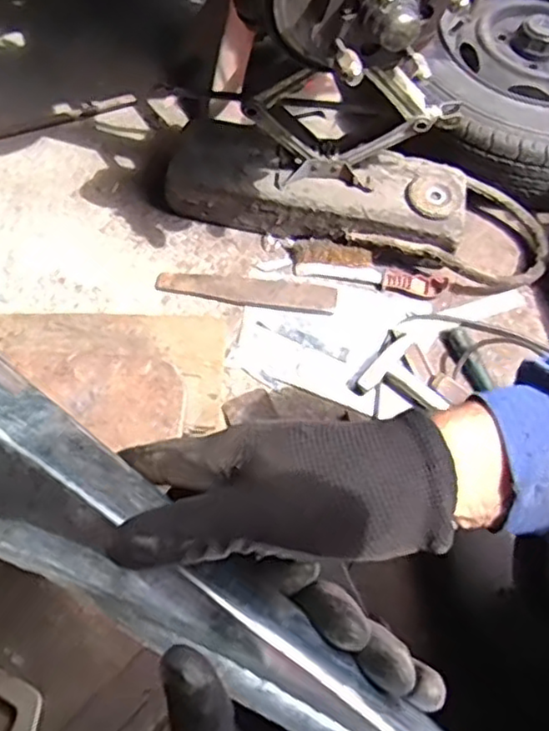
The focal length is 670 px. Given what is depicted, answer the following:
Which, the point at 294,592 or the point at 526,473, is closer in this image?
the point at 526,473

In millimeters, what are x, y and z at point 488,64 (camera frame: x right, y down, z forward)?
(357, -499, 1027)

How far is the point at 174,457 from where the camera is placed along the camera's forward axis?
36.2 centimetres

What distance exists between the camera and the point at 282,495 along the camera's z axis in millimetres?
305

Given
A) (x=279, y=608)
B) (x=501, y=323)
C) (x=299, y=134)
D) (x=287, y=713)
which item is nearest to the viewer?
(x=287, y=713)

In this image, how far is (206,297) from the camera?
0.946m

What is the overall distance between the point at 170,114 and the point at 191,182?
27.3cm

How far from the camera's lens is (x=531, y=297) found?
3.220 ft

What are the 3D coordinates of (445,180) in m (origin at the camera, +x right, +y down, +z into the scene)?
(0.251, -0.271, 0.935)

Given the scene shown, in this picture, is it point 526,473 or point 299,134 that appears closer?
point 526,473

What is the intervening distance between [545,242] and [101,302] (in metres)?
0.662

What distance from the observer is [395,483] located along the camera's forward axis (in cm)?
30.7

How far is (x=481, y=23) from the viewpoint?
41.60 inches

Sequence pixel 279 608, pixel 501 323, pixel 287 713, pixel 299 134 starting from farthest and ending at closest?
pixel 501 323
pixel 299 134
pixel 279 608
pixel 287 713

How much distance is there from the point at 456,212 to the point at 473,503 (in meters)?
0.668

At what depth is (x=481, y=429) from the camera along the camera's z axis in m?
0.321

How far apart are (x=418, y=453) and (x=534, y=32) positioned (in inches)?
40.54

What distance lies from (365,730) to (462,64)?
99.3cm

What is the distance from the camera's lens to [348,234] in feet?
3.110

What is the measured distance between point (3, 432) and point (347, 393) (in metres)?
0.585

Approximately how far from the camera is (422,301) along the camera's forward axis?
956 mm

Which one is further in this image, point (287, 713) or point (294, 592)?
point (294, 592)

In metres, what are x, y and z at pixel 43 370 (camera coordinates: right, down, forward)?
(-0.205, 0.001, 0.624)
